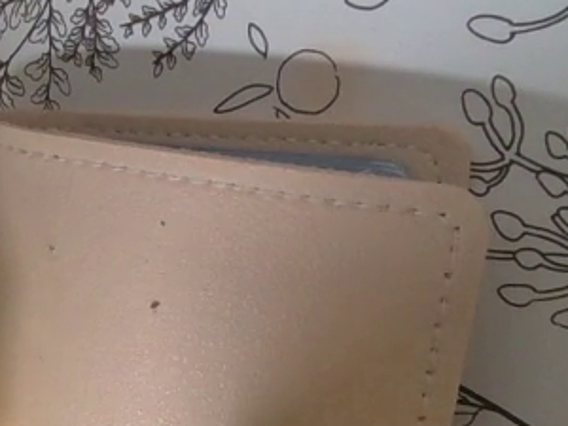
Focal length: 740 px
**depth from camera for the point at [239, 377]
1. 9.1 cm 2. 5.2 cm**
1

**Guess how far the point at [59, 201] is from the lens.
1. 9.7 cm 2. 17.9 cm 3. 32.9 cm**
1

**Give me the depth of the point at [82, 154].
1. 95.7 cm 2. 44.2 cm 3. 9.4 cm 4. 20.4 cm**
3

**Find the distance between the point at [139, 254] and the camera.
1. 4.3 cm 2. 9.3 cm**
2

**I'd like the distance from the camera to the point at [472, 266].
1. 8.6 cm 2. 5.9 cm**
1

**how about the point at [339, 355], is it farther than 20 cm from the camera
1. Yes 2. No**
2

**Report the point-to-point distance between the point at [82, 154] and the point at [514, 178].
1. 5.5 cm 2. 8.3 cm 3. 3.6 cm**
1

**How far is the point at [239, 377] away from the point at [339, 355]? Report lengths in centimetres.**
1.3 cm

